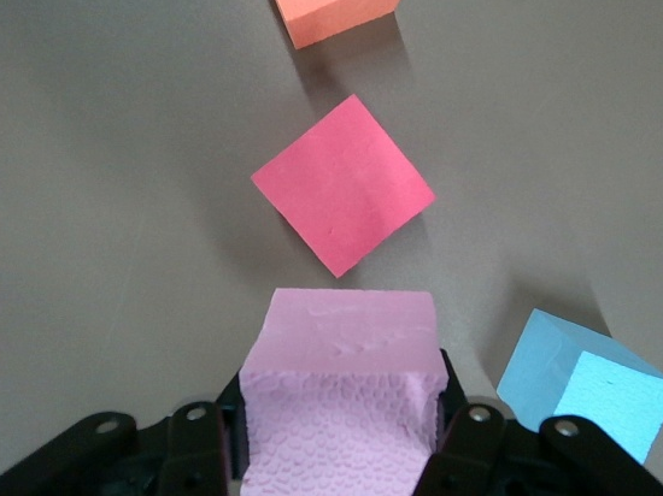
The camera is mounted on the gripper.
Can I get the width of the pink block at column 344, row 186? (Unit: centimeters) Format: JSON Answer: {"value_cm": 5.9}
